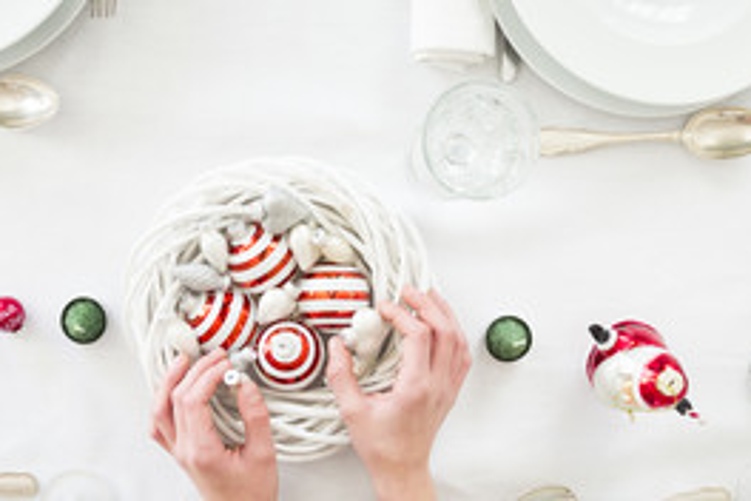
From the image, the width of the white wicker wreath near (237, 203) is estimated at 20 centimeters.
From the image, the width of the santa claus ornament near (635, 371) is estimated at 6 centimeters.
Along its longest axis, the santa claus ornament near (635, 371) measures 10 centimeters.
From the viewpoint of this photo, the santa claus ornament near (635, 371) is 70 centimeters away.
